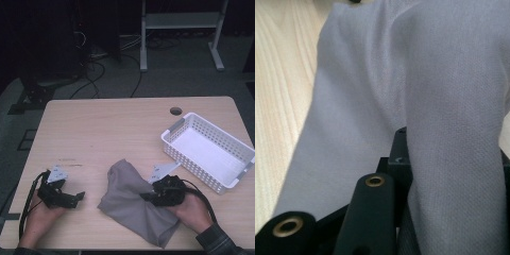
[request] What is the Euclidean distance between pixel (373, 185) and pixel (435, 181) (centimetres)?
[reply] about 1.9 centimetres
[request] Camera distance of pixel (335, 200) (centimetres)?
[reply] about 15.1 centimetres
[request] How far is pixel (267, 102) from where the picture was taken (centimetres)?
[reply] about 19.8 centimetres
